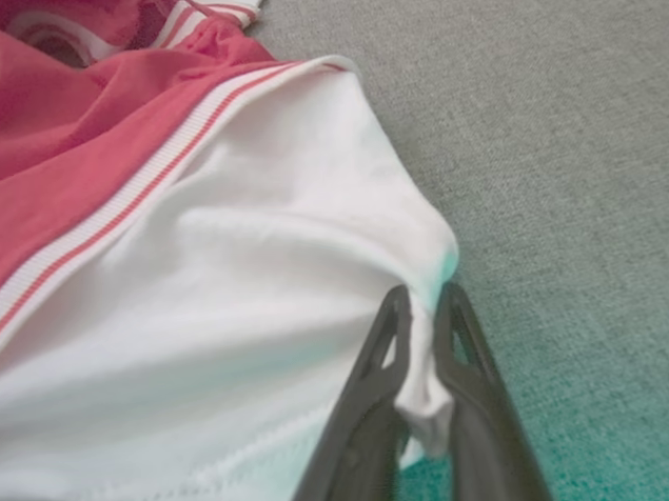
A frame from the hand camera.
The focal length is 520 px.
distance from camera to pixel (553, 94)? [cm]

14.8 cm

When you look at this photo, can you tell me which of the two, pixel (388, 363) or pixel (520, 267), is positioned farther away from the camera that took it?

pixel (520, 267)

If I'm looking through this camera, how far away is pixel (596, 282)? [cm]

11.1 cm

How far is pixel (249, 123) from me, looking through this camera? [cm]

13.7 cm

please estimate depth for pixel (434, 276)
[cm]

9.6 cm

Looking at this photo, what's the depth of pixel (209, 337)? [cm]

10.8 cm

